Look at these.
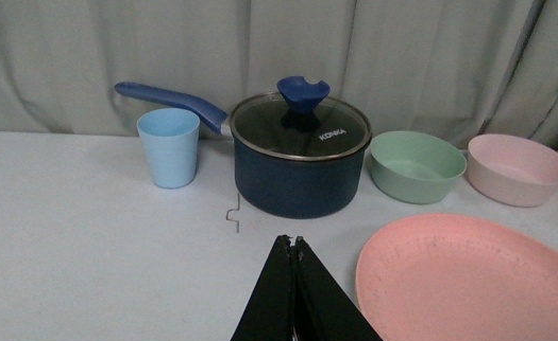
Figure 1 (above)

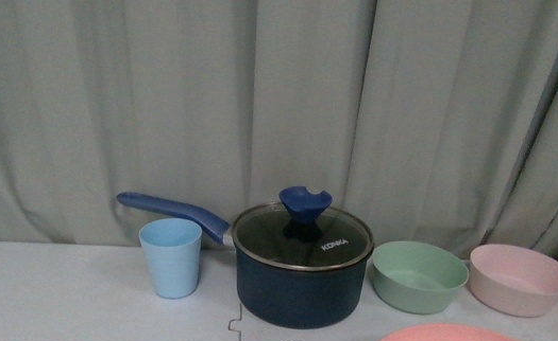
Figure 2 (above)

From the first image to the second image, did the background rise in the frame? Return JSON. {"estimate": "no"}
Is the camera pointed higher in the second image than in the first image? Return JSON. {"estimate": "yes"}
